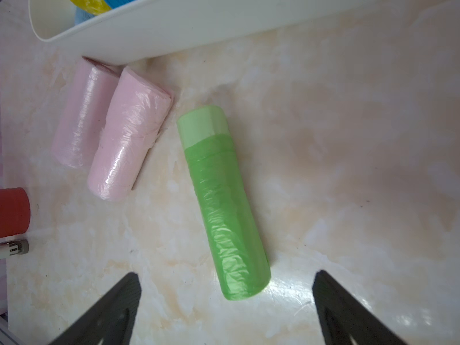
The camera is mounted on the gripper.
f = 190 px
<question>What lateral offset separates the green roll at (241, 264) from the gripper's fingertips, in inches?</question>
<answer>0.5 in right</answer>
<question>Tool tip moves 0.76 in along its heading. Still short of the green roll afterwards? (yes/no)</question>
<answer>yes</answer>
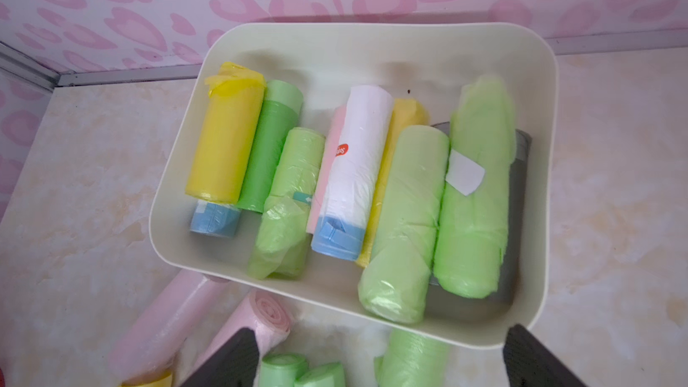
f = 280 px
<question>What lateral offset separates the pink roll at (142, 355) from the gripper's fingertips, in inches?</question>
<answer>9.3 in left</answer>
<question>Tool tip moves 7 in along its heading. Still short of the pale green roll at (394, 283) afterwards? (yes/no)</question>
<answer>no</answer>
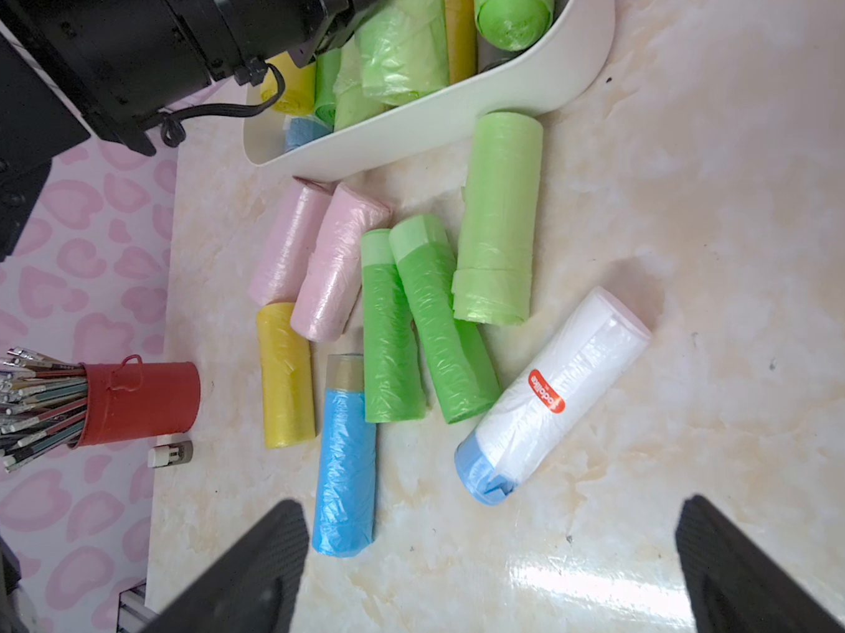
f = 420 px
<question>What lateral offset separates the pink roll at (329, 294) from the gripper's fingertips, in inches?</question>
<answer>5.6 in left</answer>
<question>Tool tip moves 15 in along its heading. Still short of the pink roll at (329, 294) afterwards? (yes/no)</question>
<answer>no</answer>
